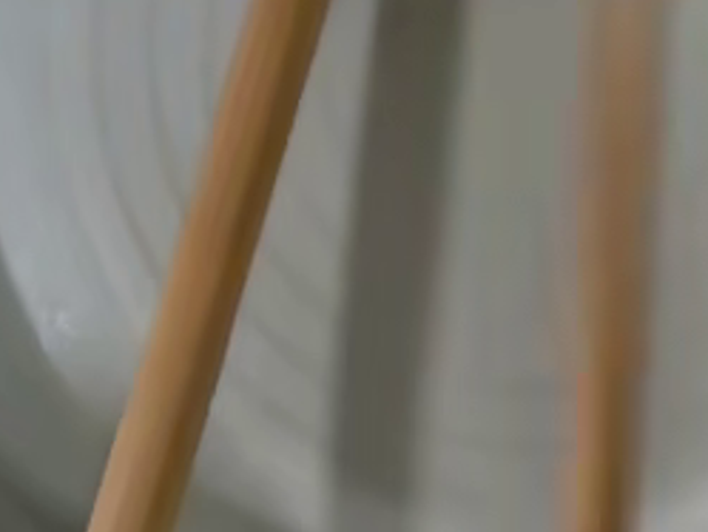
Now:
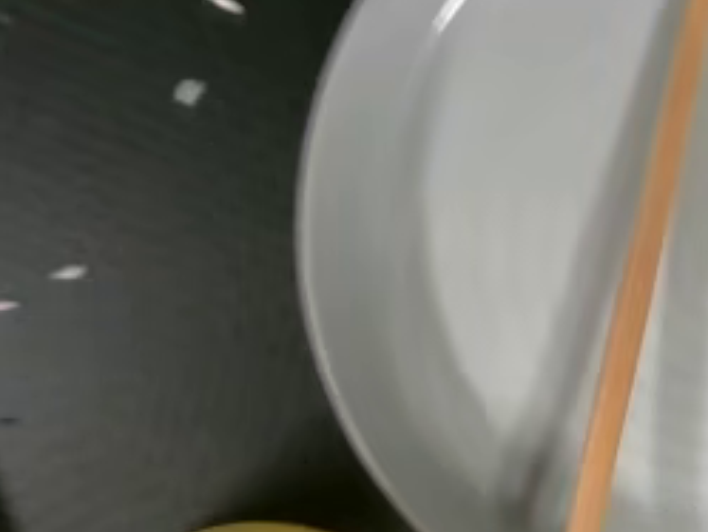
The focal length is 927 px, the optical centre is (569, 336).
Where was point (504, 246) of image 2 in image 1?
[97, 16]
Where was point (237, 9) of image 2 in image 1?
out of view
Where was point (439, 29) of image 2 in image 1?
out of view
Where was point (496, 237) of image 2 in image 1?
out of view
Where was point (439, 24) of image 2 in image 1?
out of view
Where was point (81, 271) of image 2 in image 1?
out of view
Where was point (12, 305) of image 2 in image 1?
out of view
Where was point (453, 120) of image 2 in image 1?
out of view
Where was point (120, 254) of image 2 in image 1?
out of view
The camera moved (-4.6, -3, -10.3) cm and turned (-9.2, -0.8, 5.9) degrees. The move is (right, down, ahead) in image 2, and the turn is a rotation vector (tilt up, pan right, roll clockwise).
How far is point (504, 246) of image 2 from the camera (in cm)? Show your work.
Same point in image 1: (97, 16)
Lens distortion: small
Without the rotation = (97, 16) rotated by (9.2, 0.8, -5.9) degrees = (42, -104)
Parallax in x = 42 - 504 = -462 px
Pixels from centre = 42 - 569 = -527 px
Depth = (focal length * move right - pixels from centre * move ahead) / parallax = (927 * (-4.6) - (-527) * (-10.3)) / (-462) = (-4264.2 - 5428.1) / (-462) = -9692.3 / (-462) = 21.0 cm
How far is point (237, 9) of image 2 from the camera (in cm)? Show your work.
Same point in image 1: out of view, so can't triangulate
Depth by eye ≈ 19.9 cm
